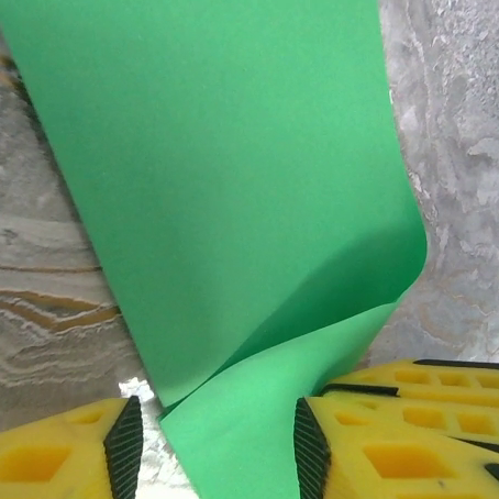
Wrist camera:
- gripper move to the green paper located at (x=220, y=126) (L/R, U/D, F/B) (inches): right by 0.0, up by 2.2, forward by 1.2
